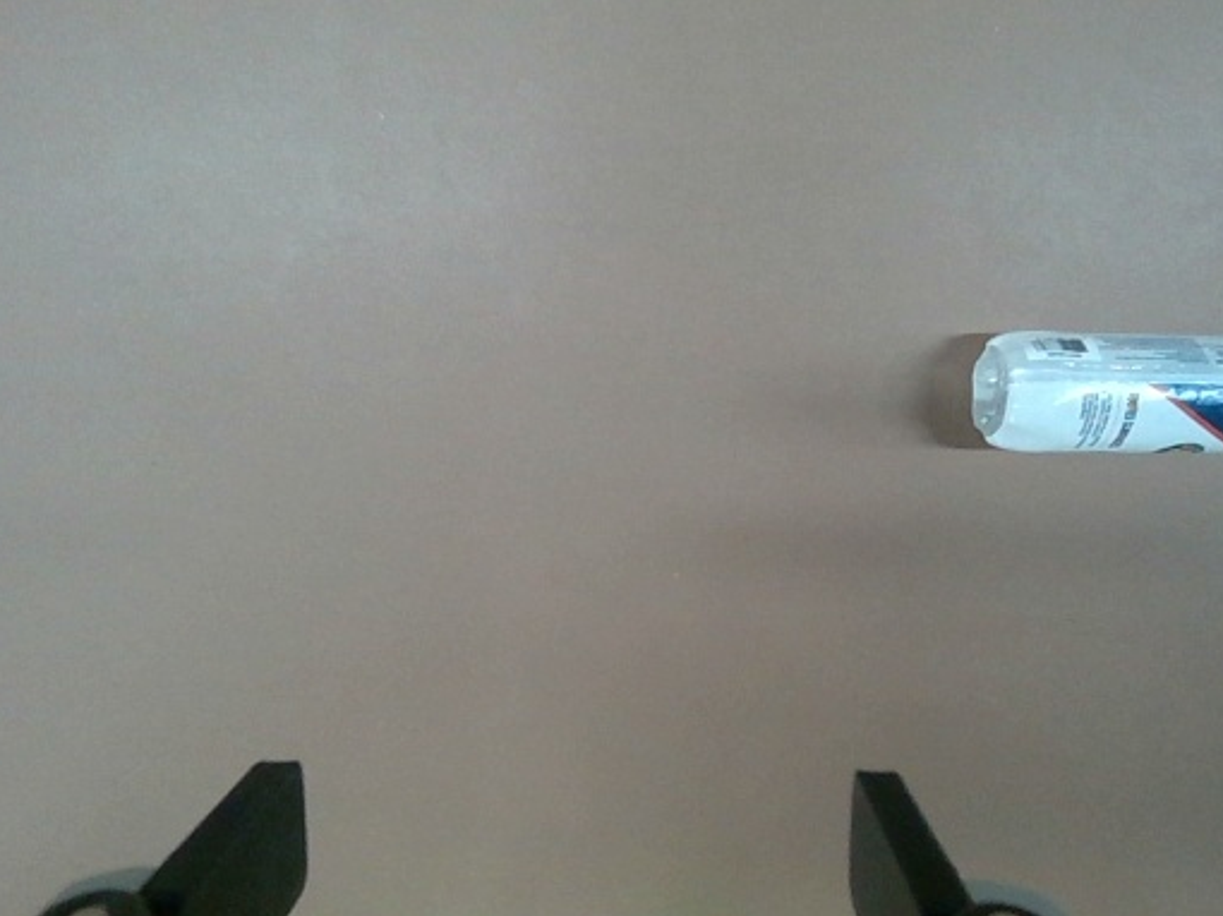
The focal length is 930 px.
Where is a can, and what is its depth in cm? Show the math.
Pixel: (1053, 392)
Endpoints: (1167, 448), (1168, 335)
Size in the image = √((1168 - 1167)² + (448 - 335)²) = 113 px
True size ≈ 6.9 cm
Distance from the camera = focal length × true size / size in the image = 930 × 6.9 / 113 = 56.8 cm
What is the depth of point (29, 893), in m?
0.684
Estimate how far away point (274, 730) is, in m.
0.663
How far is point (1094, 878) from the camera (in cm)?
70.0
